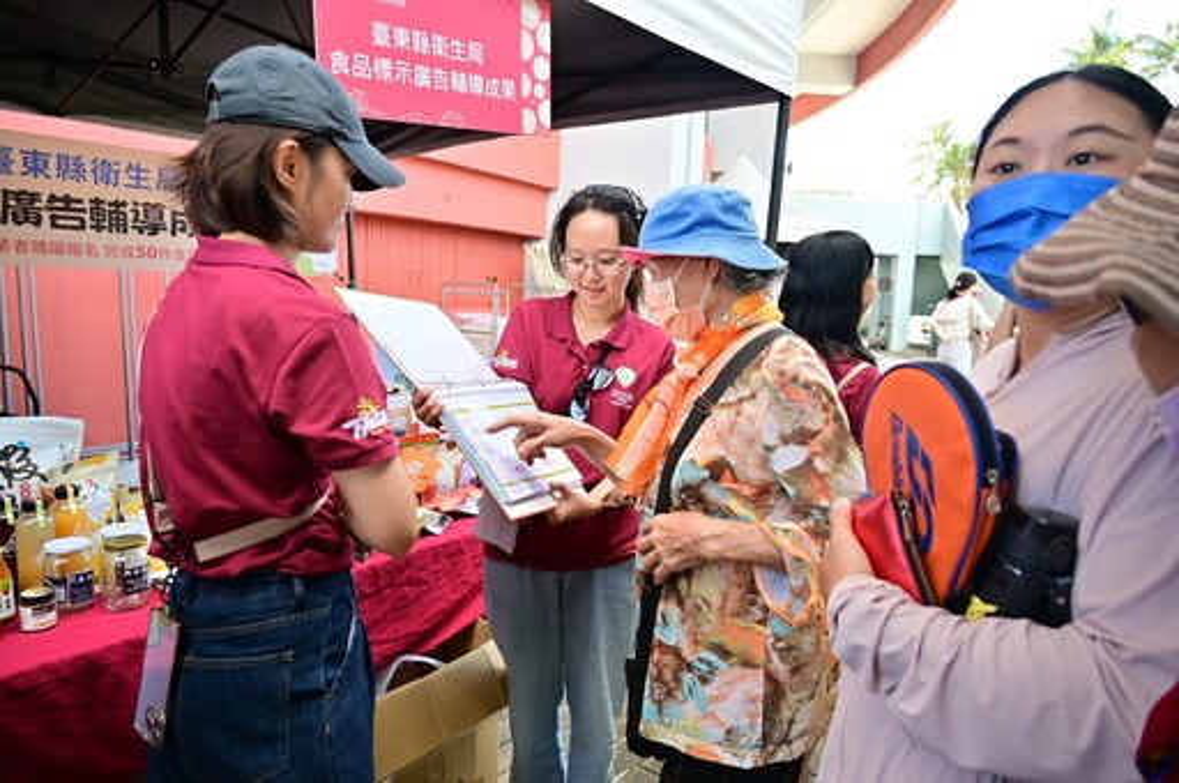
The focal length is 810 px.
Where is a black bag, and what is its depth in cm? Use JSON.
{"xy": [659, 507], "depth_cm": 122.9}
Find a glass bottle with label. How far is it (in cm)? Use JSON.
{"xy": [31, 542], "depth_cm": 144.9}
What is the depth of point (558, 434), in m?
1.468
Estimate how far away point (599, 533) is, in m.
1.604
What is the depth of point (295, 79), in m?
1.002
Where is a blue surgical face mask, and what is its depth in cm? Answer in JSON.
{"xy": [1023, 222], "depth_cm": 70.9}
